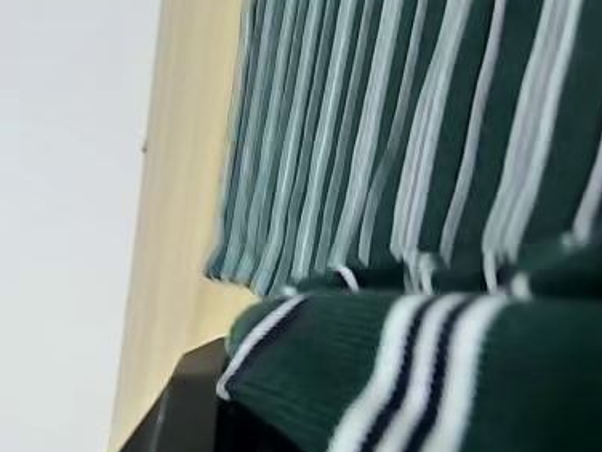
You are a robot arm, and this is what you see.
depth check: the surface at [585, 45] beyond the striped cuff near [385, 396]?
Yes
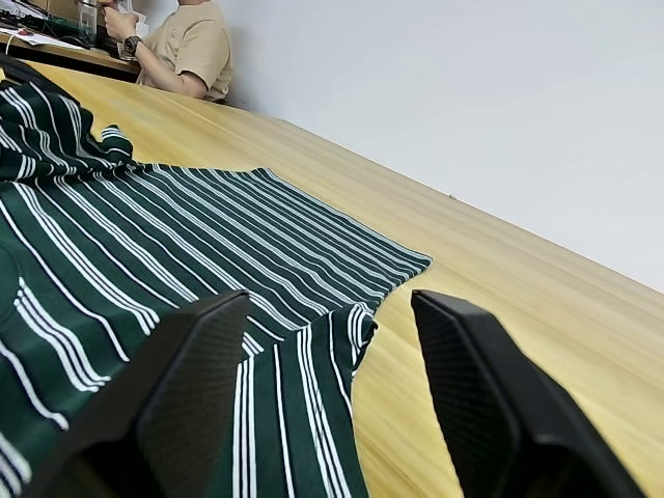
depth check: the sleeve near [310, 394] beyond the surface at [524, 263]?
No
